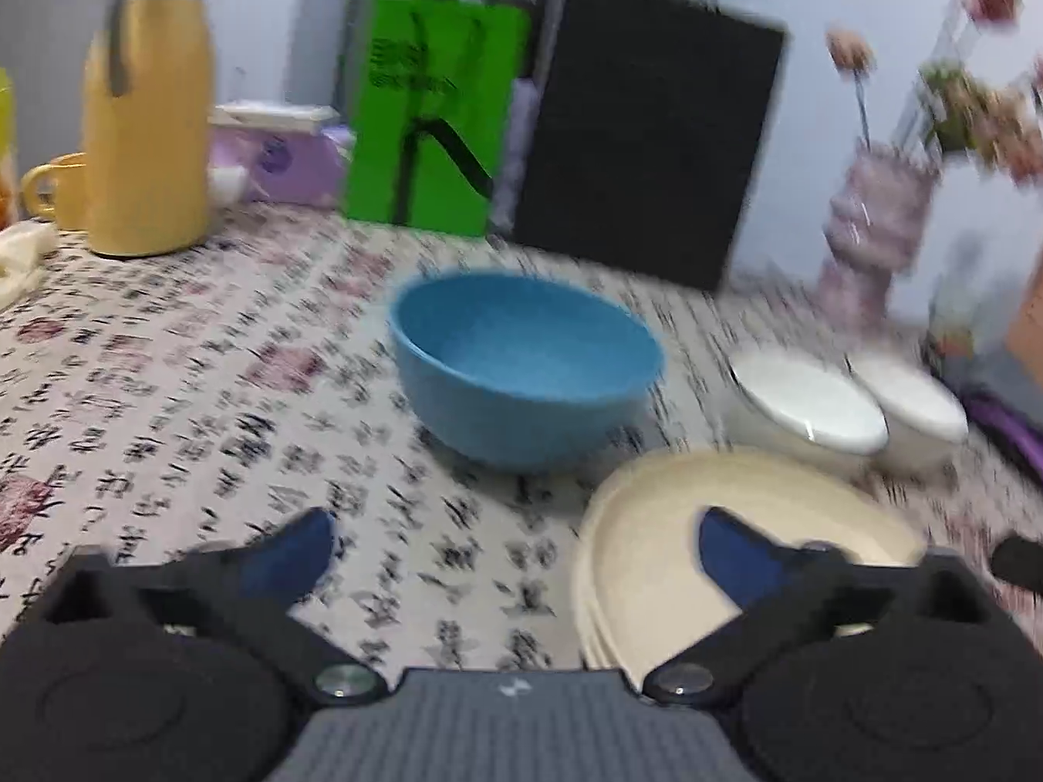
depth of the yellow jug at 149,92
Roughly is fine.
16 inches

depth of the blue bowl at 530,405
Roughly is fine.
10 inches

depth of the vase at 877,217
Roughly is fine.
24 inches

depth of the cream plate at 642,593
Roughly is fine.
9 inches

